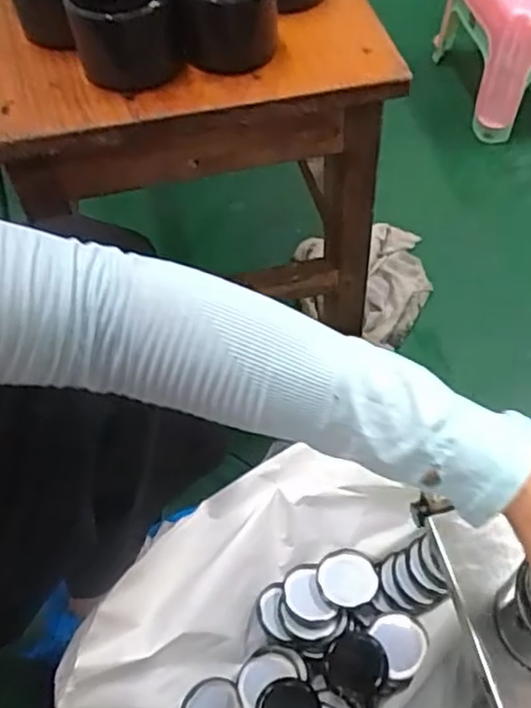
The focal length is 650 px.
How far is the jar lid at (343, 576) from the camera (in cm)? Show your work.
Opposite edges: (316, 580), (378, 580)
Real size ~ 6.6 cm
Size in the image = 378 - 316 = 62 px
Distance from the camera = focal length * real size / size in the image = 650 * 6.6 / 62 = 69.2 cm
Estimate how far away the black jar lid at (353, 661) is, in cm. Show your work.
Opposite edges: (358, 631), (358, 700)
Real size ~ 6.9 cm
Size in the image = 700 - 631 = 69 px
Distance from the camera = focal length * real size / size in the image = 650 * 6.9 / 69 = 65.0 cm
